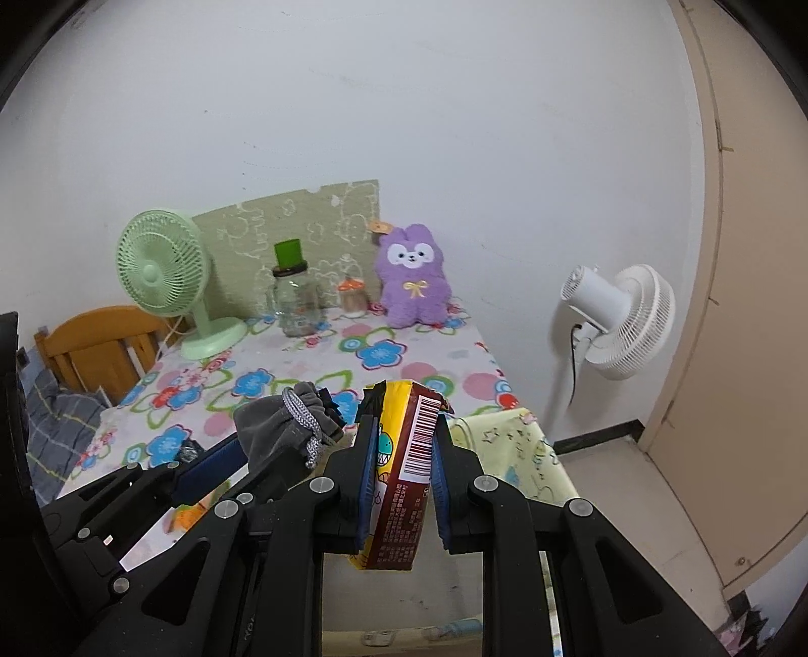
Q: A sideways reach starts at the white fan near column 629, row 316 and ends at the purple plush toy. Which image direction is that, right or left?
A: left
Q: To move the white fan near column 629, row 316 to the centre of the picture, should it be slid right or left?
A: left
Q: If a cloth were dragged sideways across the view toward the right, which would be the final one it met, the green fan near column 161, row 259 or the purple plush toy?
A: the purple plush toy
